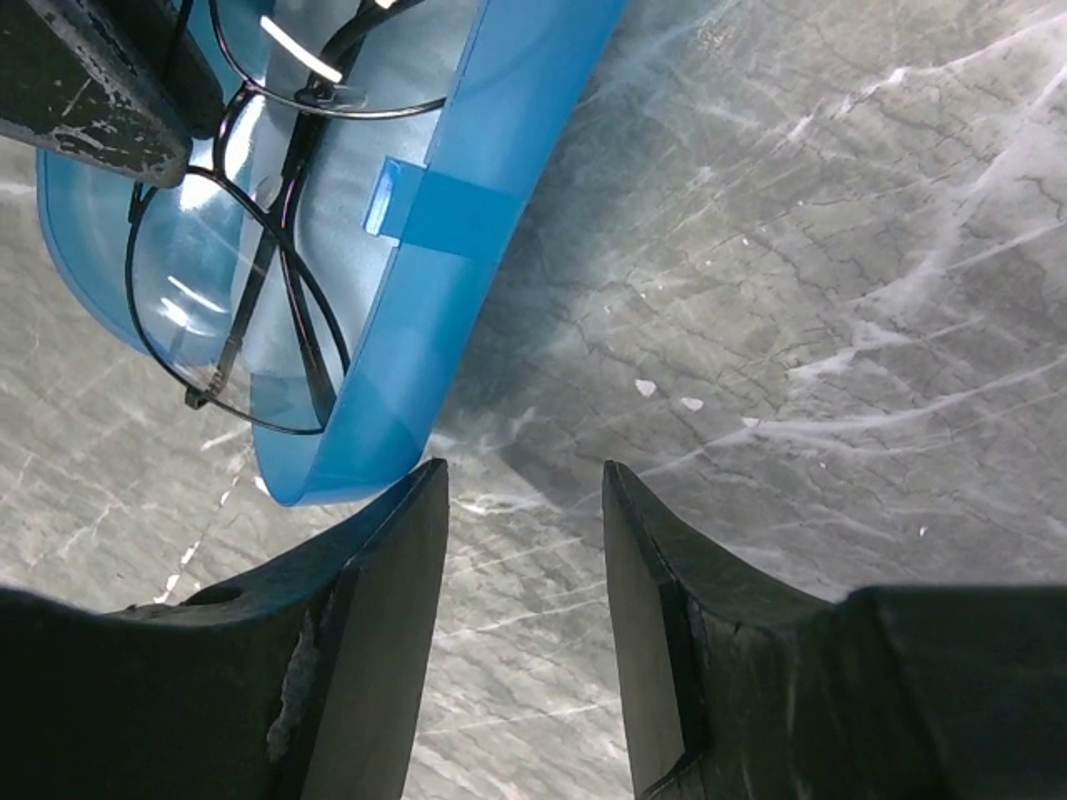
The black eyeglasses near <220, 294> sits 15.7 cm from the camera.
